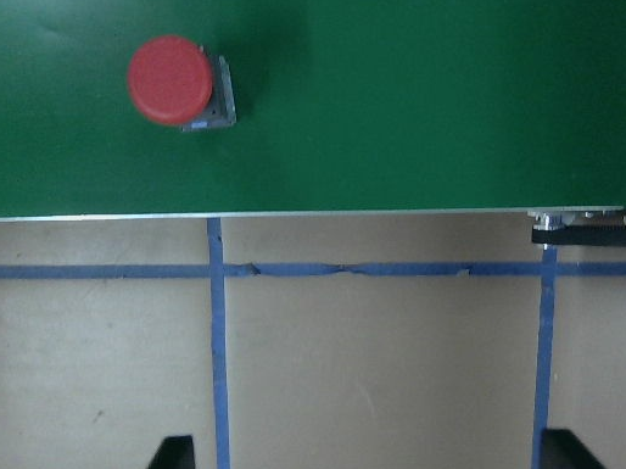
Question: what correction lines the end effector up with the red button at (168, 74)? horizontal and vertical
Answer in a sentence.
Answer: Jog 0.083 m left and 0.125 m up.

Question: How far in front of the tool tip does the red button at (168, 74) sit along the gripper's pointing direction, ignoring sideways offset? Answer in a sentence.
Answer: I'd say 0.111 m.

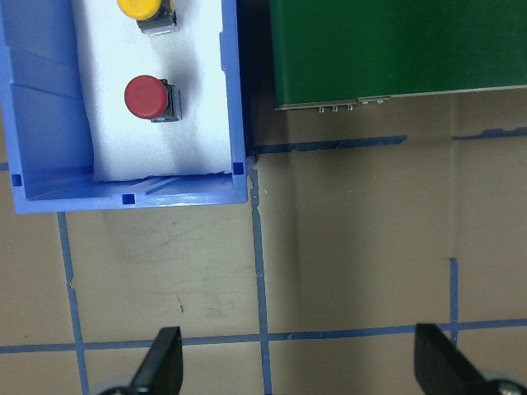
Question: what correction lines the end effector up with the red button at (145, 92)? horizontal and vertical
Answer in a sentence.
Answer: Jog 0.123 m left and 0.135 m up.

Question: How far in front of the tool tip does the red button at (145, 92) sit along the gripper's pointing direction, ignoring sideways offset? Answer in a sentence.
Answer: I'd say 0.205 m.

